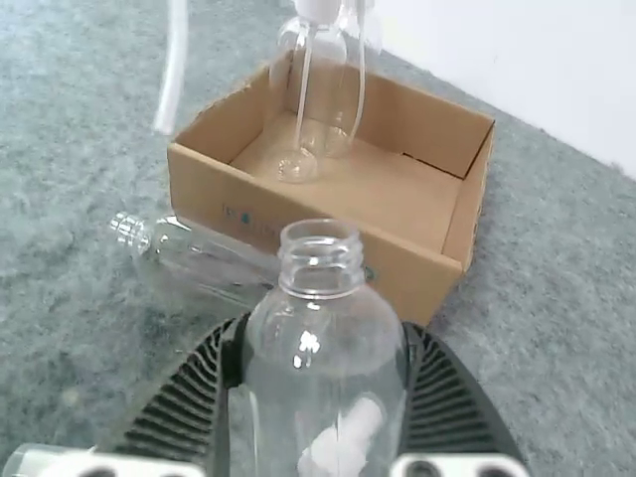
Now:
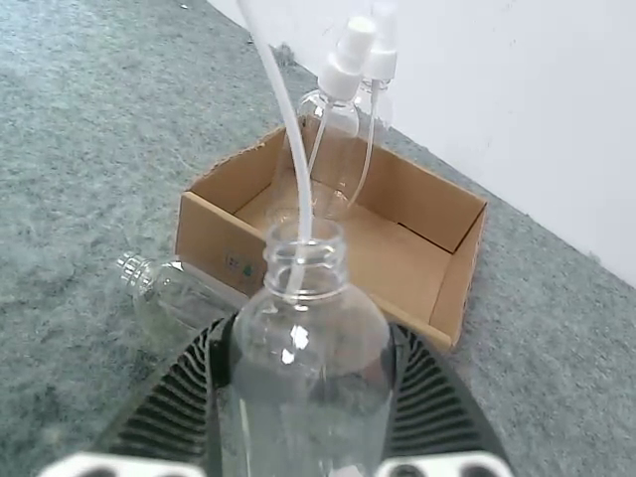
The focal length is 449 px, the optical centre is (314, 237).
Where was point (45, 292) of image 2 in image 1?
[46, 262]
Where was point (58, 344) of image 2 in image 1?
[66, 311]
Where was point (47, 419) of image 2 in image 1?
[64, 384]
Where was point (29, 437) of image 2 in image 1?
[49, 402]
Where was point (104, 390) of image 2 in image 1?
[117, 350]
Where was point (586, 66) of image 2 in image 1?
out of view
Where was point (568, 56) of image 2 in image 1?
out of view
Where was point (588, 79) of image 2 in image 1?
out of view
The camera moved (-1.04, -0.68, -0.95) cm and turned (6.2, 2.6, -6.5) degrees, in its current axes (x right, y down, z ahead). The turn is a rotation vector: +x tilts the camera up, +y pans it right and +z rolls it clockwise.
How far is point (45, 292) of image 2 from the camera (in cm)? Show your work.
Match in image 1: (46, 262)
Lens distortion: small
Without the rotation = (46, 262) rotated by (-6.2, -2.6, 6.5) degrees = (11, 280)
Disparity in x = 11 − 45 = -34 px
Pixels from centre = 11 − 314 = -303 px
Depth = (focal length × move right − pixels from centre × move ahead) / disparity = (449 × (-1.04) − (-303) × (-0.95)) / (-34) = (-466.96 − 287.85) / (-34) = -754.81 / (-34) = 22.2 cm
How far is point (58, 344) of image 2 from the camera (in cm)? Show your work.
Match in image 1: (66, 311)
Lens distortion: small
Without the rotation = (66, 311) rotated by (-6.2, -2.6, 6.5) degrees = (23, 333)
Disparity in x = 23 − 58 = -35 px
Pixels from centre = 23 − 314 = -291 px
Depth = (focal length × move right − pixels from centre × move ahead) / disparity = (449 × (-1.04) − (-291) × (-0.95)) / (-35) = (-466.96 − 276.45) / (-35) = -743.41 / (-35) = 21.2 cm
